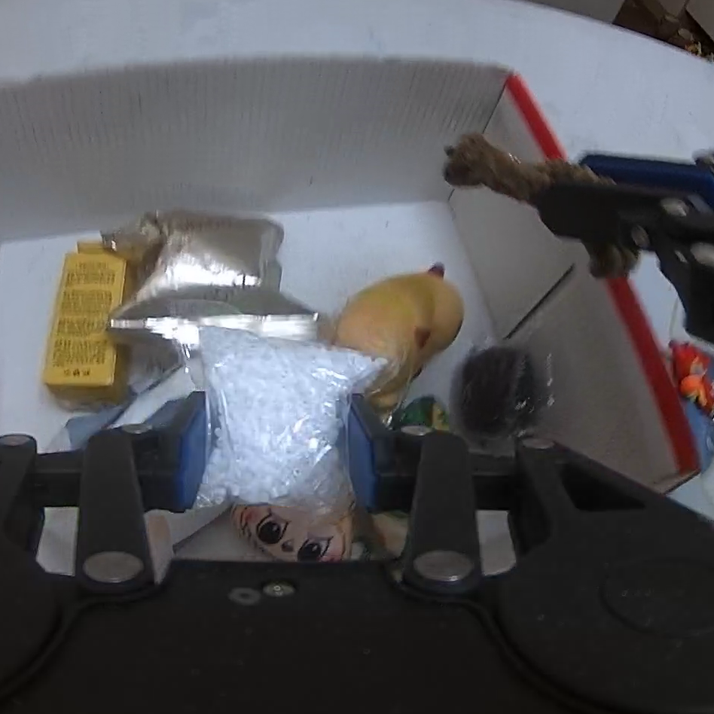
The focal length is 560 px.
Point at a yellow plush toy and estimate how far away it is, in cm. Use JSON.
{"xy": [406, 318], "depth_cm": 24.3}
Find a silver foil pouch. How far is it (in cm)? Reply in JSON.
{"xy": [202, 266], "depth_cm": 22.6}
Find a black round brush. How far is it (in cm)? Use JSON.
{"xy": [504, 386], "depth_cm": 24.4}
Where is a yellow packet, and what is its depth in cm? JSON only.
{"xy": [86, 326], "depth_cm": 23.5}
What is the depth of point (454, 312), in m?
0.26
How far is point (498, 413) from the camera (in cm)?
24.2
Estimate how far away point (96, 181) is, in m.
0.27
